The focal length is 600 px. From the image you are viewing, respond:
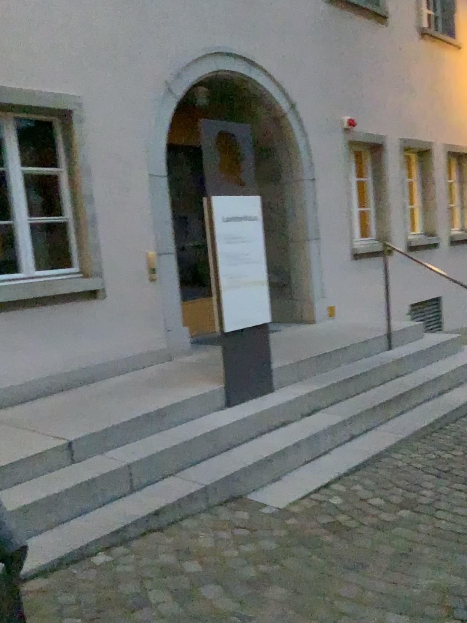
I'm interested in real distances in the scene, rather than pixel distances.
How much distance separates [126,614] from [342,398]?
9.50 feet

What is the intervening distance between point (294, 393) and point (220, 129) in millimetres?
1966

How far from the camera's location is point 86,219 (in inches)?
193

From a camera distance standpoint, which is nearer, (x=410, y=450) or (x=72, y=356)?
(x=410, y=450)

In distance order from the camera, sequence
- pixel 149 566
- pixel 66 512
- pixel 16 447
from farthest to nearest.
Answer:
pixel 16 447 > pixel 66 512 > pixel 149 566

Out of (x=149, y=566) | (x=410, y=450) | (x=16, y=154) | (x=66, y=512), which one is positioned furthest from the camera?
(x=16, y=154)

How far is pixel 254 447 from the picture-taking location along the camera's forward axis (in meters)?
3.90

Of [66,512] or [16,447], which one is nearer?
[66,512]

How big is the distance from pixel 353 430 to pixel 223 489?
4.40ft

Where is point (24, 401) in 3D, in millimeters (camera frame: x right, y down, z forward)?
(-1532, 662, 4417)

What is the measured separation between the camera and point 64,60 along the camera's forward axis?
470 cm

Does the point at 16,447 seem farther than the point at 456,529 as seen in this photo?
Yes

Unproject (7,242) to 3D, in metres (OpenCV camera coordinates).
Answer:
(-1.71, -0.52, 4.56)

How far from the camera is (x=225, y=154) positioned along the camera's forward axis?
14.1 ft

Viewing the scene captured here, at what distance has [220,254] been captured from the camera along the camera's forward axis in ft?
13.9

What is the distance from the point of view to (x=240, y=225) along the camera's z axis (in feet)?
14.3

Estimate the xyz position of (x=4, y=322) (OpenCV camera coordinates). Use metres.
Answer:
(-1.67, 0.08, 4.40)

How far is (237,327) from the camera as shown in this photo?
4.32 metres

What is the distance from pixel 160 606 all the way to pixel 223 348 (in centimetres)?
215

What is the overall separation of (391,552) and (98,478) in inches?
61.2

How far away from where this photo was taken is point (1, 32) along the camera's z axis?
438cm

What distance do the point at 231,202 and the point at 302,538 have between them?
2.32m

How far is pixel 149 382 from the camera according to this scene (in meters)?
4.61
